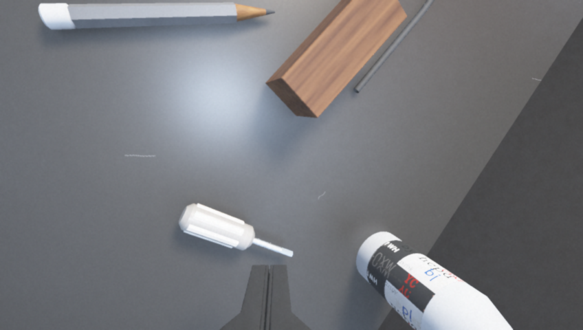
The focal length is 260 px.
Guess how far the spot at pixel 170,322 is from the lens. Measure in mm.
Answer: 175 mm
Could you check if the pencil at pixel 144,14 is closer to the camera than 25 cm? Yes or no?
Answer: yes
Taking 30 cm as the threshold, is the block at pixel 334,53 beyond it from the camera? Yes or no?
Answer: no
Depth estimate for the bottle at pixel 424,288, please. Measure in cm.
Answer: 16.2 cm
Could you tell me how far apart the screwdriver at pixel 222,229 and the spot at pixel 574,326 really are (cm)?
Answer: 51.3 cm
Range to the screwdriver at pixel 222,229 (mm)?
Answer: 156 mm
